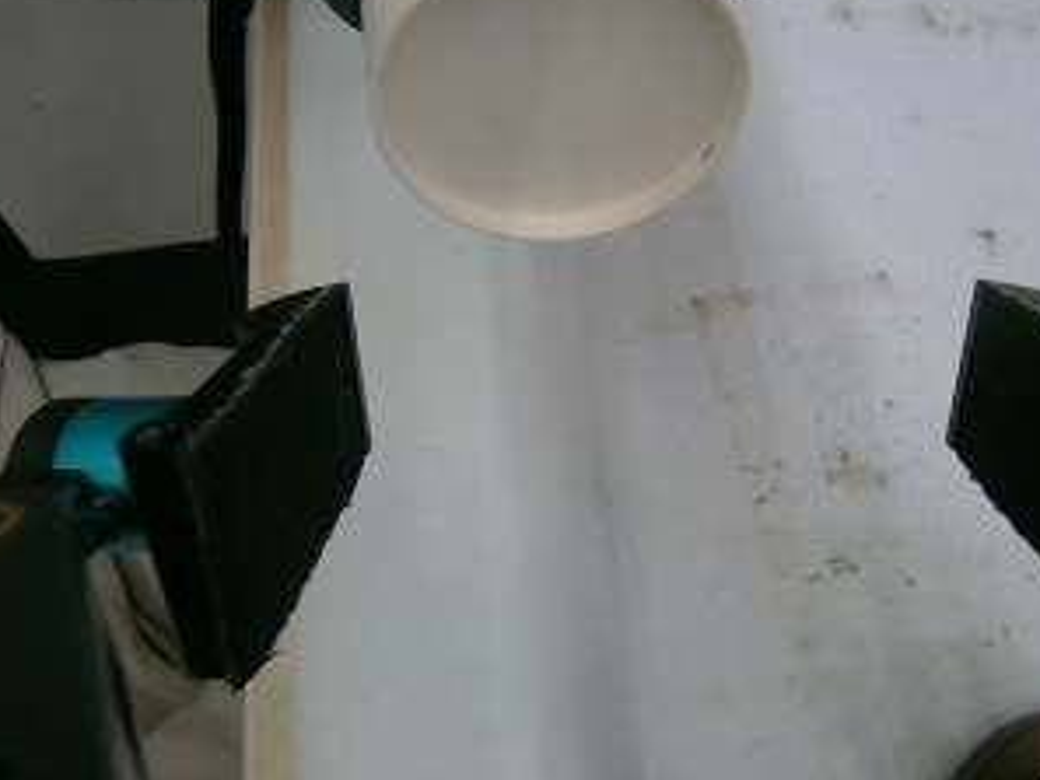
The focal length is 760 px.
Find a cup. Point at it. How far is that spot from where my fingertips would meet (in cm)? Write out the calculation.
Where the fingertips would meet: pixel (658, 410), depth ≈ 11.2 cm
Cup: pixel (555, 71), depth ≈ 10.3 cm
Ahead = object depth - fingertip depth = 10.3 - 11.2 = -0.9 cm
Right of the fingertips ≈ -1.5 cm
Down from the fingertips ≈ -4.7 cm
Distance = sqrt(ahead^2 + right^2 + down^2) = sqrt((-0.9)^2 + (-1.5)^2 + (-4.7)^2) = 5.0 cm
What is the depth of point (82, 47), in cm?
119.5
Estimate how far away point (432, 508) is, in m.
0.23
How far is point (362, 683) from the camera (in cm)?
21.0
